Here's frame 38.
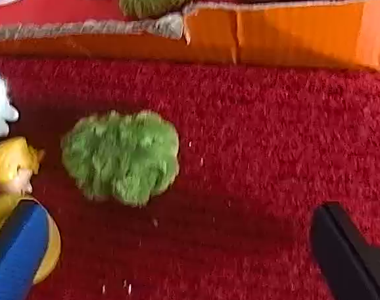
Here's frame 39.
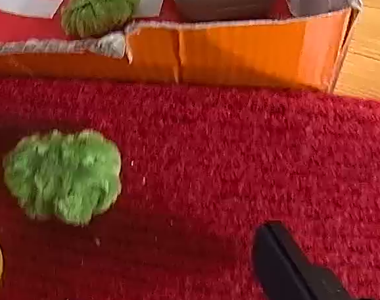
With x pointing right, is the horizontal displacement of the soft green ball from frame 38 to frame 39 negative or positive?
negative
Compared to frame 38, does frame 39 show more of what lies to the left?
no
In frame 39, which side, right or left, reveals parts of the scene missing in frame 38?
right
